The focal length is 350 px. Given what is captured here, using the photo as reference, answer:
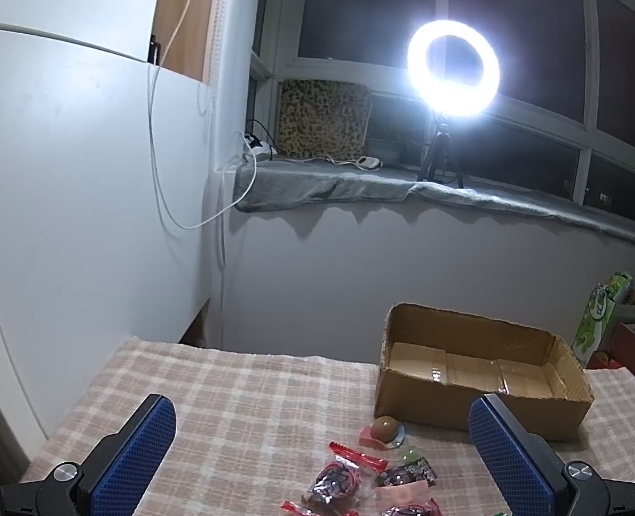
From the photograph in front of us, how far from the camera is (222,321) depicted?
0.90 meters

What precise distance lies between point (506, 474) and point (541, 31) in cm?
198.0

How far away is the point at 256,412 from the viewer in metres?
0.34

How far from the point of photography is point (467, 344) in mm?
458

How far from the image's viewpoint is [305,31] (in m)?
1.31

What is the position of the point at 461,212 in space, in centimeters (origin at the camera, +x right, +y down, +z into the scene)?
(34.1, -11.4, 79.0)

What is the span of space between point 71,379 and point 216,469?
0.21 m

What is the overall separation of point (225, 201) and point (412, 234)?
44.2 centimetres

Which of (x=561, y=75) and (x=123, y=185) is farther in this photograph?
(x=561, y=75)

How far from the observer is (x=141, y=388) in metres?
0.35

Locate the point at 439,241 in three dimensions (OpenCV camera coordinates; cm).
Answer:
(29.0, -4.3, 81.2)

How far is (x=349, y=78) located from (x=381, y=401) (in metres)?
1.35

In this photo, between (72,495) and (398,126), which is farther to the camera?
(398,126)

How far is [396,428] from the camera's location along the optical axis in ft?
1.04

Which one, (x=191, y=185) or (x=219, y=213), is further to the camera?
(x=219, y=213)

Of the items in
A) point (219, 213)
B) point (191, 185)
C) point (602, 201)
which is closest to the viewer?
point (191, 185)

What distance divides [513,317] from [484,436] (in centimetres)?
92.4

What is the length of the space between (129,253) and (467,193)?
72.8cm

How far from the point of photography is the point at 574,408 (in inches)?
10.88

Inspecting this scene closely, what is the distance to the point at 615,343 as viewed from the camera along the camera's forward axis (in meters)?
0.73

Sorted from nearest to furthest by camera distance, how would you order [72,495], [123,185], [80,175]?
[72,495], [80,175], [123,185]

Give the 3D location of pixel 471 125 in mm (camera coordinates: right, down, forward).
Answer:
(688, -617, 1419)

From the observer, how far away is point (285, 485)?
0.25m
